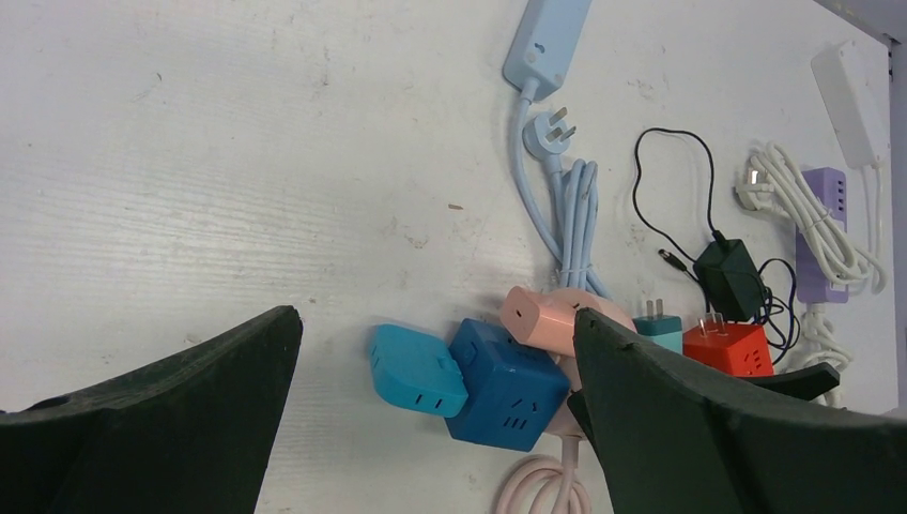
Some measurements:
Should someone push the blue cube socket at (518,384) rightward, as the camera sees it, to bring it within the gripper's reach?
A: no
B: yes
A
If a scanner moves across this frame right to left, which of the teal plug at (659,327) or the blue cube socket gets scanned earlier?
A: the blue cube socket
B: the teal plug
B
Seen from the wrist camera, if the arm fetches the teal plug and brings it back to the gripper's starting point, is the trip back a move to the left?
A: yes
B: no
A
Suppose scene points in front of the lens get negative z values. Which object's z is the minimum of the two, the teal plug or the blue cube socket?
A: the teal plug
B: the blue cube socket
A
